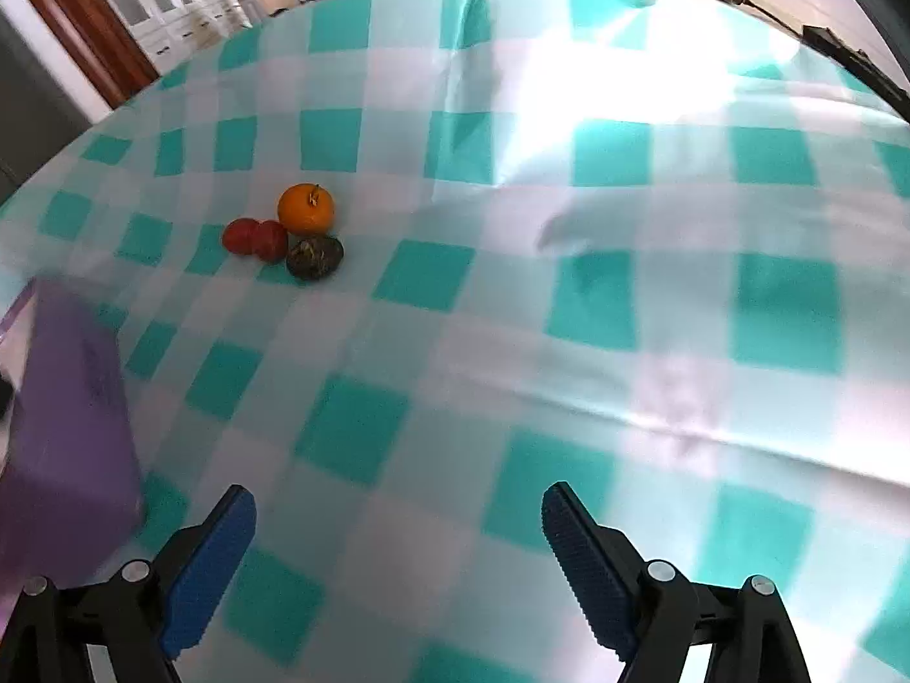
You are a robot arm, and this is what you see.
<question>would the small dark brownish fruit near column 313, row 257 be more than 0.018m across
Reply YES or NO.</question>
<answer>YES</answer>
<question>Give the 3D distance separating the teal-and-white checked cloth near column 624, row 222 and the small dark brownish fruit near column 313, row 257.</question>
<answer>0.203m</answer>
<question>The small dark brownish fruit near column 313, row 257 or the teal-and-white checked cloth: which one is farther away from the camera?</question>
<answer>the small dark brownish fruit</answer>
